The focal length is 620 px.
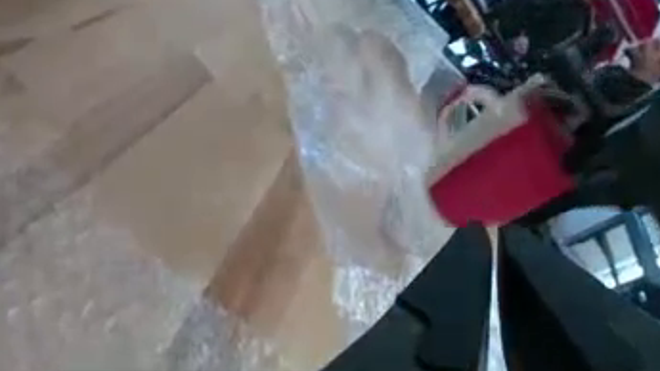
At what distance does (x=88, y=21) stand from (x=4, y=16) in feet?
0.246

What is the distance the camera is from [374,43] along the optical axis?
0.625 m

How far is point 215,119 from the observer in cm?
35.1

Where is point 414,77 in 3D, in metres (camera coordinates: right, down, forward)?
(0.095, -0.121, 0.681)

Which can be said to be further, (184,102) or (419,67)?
(419,67)

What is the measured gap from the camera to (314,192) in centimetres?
40.0

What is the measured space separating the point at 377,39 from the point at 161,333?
1.489 ft

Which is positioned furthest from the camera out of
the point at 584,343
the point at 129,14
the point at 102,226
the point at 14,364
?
the point at 129,14

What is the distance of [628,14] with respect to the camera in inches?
108.21

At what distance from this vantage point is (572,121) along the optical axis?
1.408 feet

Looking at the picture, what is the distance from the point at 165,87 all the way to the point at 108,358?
0.470 ft

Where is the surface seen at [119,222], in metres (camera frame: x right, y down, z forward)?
(-0.082, 0.014, 0.266)

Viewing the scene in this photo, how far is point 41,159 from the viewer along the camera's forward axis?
249 mm

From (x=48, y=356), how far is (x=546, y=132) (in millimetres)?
334

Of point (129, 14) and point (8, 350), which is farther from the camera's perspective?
point (129, 14)

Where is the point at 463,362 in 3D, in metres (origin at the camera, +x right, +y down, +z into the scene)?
(0.013, 0.017, 0.060)

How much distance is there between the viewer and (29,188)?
24.1cm

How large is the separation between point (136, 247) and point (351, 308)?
14.1 cm

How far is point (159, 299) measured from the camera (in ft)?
0.869

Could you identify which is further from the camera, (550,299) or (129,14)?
(129,14)

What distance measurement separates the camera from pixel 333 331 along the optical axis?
0.344 m

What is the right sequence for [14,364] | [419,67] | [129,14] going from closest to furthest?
[14,364], [129,14], [419,67]
